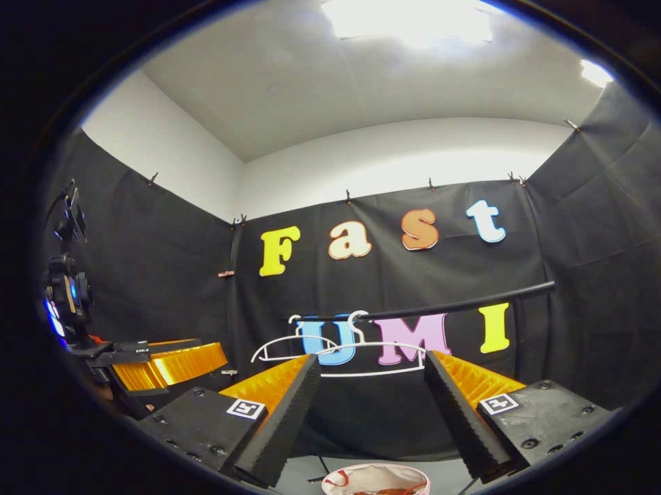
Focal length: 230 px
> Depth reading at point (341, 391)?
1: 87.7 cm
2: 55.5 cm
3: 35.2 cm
1
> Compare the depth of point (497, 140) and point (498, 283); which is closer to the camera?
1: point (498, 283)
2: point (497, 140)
1
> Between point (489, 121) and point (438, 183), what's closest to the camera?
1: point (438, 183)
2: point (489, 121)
1
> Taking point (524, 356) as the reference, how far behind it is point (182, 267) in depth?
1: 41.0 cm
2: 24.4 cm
1
